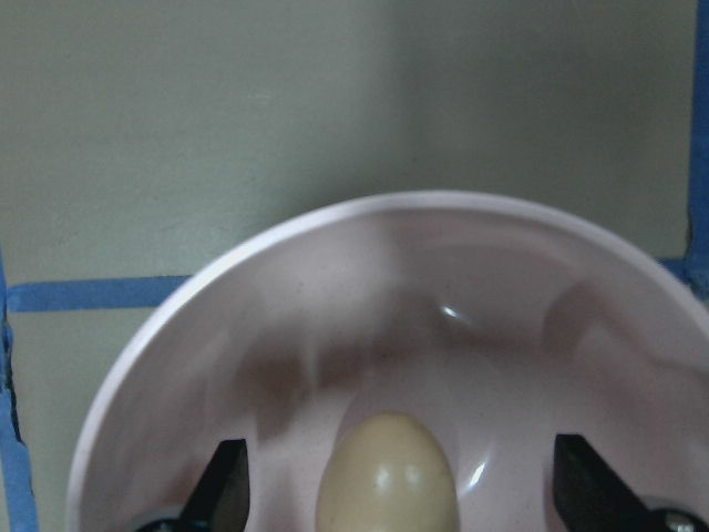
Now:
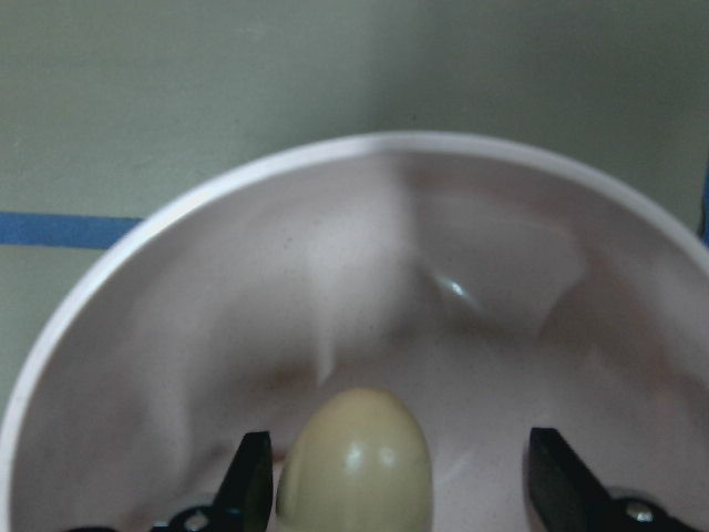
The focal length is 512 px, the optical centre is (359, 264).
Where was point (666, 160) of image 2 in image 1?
[649, 175]
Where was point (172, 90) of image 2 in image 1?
[190, 157]
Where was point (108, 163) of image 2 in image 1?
[137, 228]
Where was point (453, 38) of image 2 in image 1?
[442, 85]
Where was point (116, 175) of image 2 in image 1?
[146, 239]
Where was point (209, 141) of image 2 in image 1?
[228, 199]
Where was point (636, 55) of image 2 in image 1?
[611, 84]
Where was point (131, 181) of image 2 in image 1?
[159, 242]
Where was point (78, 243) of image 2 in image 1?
[115, 303]
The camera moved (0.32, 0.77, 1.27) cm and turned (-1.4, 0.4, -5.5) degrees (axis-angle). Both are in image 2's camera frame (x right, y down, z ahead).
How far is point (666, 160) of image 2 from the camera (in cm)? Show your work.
In image 1: (649, 175)
Lens distortion: small
Corrected for the turn = (649, 175) rotated by (1.4, -0.4, 5.5) degrees = (653, 191)
Disparity in y = 191 - 160 = 31 px
Pixels from centre = 191 - 264 = -73 px
Depth = (focal length * move down - pixels from centre * move ahead) / disparity = (512 * 0.77 - (-73) * 1.27) / 31 = (394.24 - (-92.71)) / 31 = 486.95 / 31 = 15.7 cm
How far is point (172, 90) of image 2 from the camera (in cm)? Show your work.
In image 1: (190, 157)
Lens distortion: small
Corrected for the turn = (190, 157) rotated by (1.4, -0.4, 5.5) degrees = (197, 128)
Disparity in y = 128 - 90 = 38 px
Pixels from centre = 128 - 264 = -136 px
Depth = (focal length * move down - pixels from centre * move ahead) / disparity = (512 * 0.77 - (-136) * 1.27) / 38 = (394.24 - (-172.72)) / 38 = 566.96 / 38 = 14.9 cm
